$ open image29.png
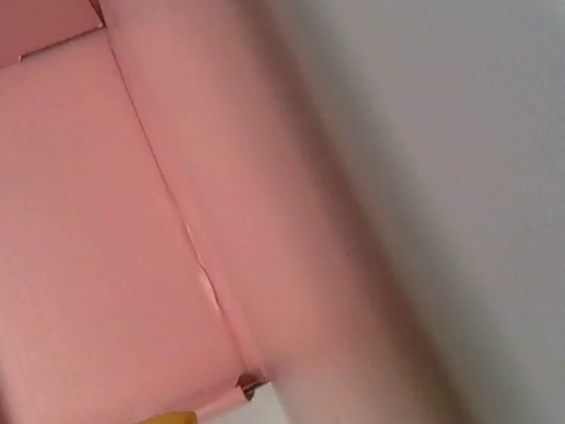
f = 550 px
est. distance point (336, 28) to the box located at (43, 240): 15.1 centimetres
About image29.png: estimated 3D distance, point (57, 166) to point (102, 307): 6.0 centimetres
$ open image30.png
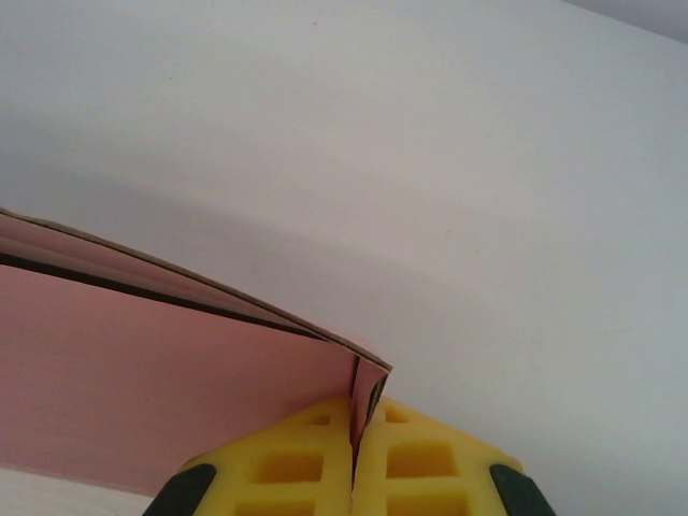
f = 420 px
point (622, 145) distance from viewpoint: 33.1 centimetres
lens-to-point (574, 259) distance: 26.4 centimetres
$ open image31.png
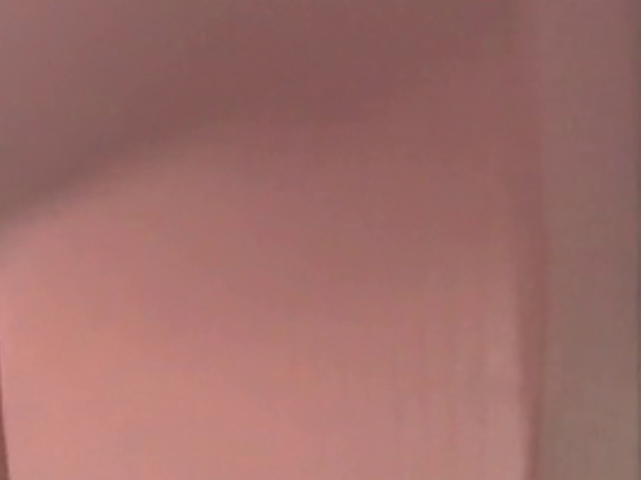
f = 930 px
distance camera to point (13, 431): 15.8 centimetres
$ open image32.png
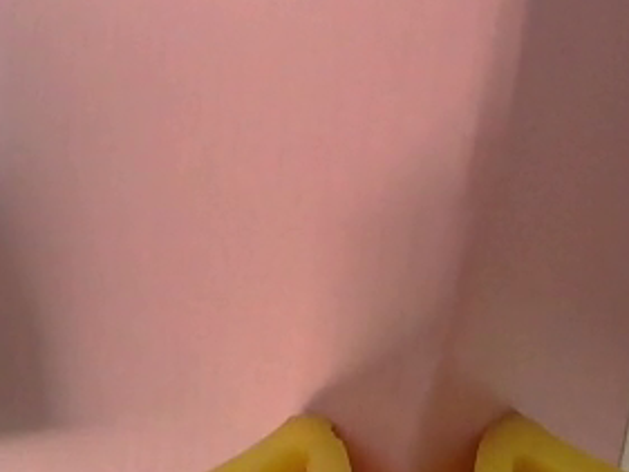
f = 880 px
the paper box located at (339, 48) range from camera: 8.1 centimetres
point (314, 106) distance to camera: 8.5 centimetres
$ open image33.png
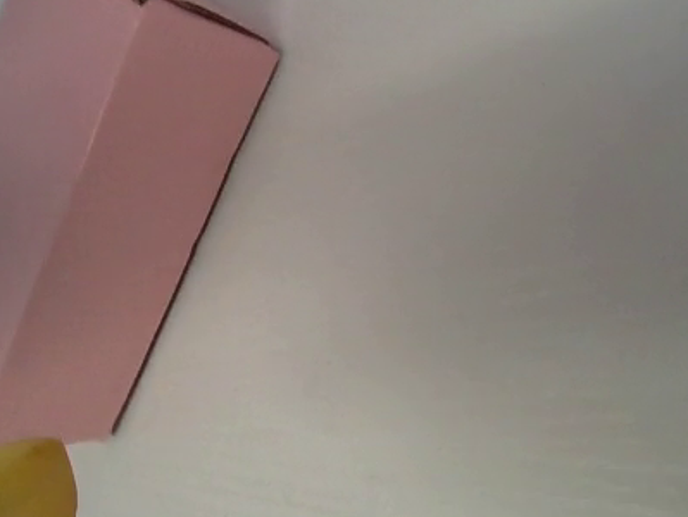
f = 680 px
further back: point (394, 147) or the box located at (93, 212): the box located at (93, 212)
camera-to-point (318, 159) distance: 17.9 centimetres
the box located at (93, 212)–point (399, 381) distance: 9.8 centimetres
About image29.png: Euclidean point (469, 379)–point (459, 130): 10.1 centimetres
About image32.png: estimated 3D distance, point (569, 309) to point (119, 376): 6.2 centimetres
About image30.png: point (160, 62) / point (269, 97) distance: 7.6 centimetres
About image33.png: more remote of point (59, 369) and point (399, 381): point (59, 369)
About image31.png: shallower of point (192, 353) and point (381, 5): point (381, 5)
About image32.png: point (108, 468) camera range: 12.8 centimetres
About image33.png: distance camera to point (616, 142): 11.9 centimetres
